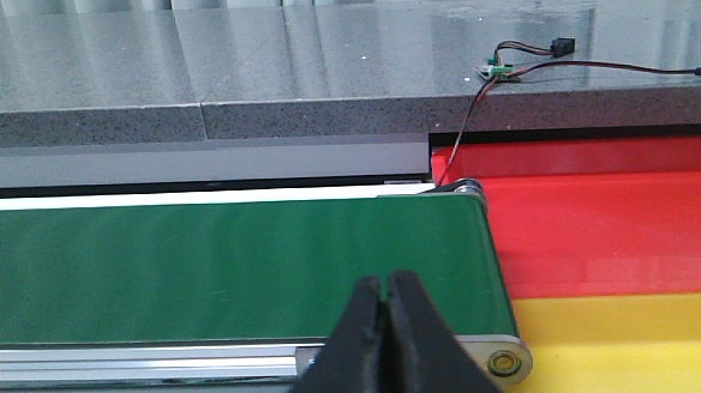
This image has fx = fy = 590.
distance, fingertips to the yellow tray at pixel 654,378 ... 12 inches.
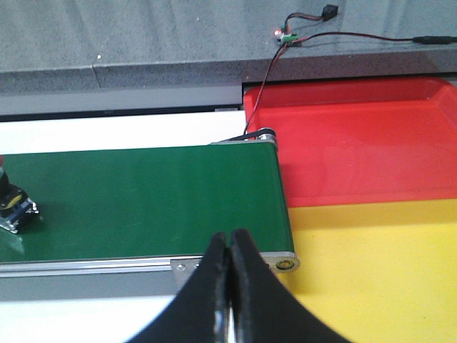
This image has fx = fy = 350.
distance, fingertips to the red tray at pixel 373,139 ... 18 inches.
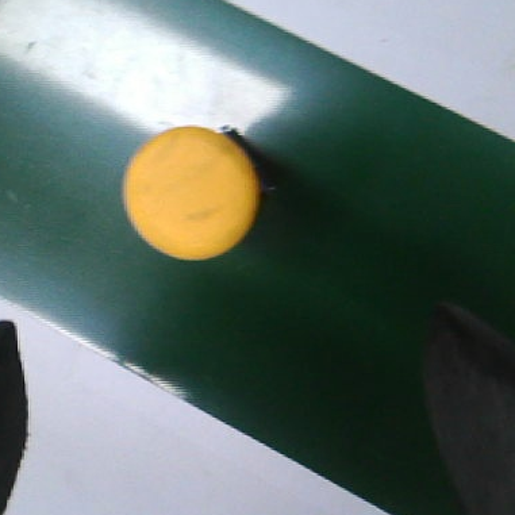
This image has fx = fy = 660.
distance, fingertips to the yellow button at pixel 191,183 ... 2 inches.
